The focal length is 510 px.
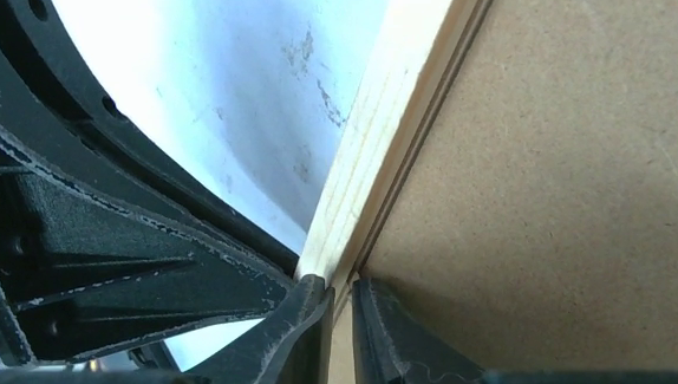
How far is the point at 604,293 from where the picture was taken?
0.093 m

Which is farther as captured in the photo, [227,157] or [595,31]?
[227,157]

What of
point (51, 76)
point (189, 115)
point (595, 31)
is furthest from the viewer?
point (189, 115)

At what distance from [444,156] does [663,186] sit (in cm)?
4.6

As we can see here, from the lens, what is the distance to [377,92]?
0.385 ft

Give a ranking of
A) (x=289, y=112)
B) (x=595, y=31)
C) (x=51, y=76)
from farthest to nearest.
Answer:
(x=289, y=112)
(x=51, y=76)
(x=595, y=31)

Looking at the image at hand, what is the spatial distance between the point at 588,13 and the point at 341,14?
0.263 feet

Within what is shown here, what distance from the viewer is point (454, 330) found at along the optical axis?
12.8 cm

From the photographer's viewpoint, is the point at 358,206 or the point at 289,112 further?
the point at 289,112

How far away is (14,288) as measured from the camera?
0.462 ft

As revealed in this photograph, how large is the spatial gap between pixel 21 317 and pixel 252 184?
103mm

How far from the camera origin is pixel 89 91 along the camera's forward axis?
154 millimetres

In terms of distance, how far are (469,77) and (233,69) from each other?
0.129 metres

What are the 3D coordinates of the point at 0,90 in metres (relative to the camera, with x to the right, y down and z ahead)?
(-0.080, -0.024, 0.124)

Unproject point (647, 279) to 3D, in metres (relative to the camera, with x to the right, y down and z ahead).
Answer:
(0.054, 0.015, 0.086)

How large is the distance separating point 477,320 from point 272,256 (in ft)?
0.235

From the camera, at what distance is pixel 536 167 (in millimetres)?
98

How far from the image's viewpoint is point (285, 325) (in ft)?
0.330

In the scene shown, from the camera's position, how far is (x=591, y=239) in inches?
3.65

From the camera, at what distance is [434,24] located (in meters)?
0.102

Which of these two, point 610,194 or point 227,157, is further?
point 227,157

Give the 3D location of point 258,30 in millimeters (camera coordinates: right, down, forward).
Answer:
(-29, -57, 187)

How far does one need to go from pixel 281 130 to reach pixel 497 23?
10.9 centimetres
